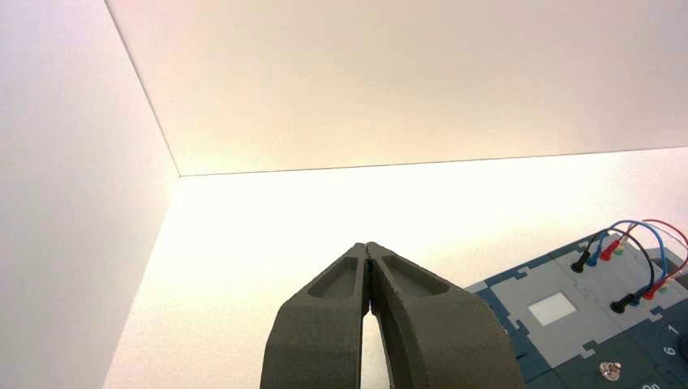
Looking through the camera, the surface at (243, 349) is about 46 centimetres away.
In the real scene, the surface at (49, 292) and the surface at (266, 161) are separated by 40 centimetres, point to point.
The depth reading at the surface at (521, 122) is 66 centimetres.
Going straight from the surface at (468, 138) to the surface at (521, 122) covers 10 centimetres.
